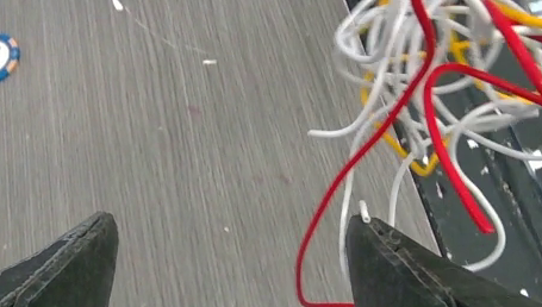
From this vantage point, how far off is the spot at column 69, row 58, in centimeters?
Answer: I'd say 33.7 cm.
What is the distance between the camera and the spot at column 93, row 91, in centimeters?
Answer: Close to 32.5 cm.
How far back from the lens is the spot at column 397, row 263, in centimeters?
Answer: The camera is 10.5 cm from the spot at column 397, row 263.
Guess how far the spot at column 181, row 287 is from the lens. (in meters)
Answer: I'd say 0.271 m.
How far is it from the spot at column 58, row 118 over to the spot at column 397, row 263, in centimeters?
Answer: 26.9 cm
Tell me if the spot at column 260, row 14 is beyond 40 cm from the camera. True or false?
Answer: False
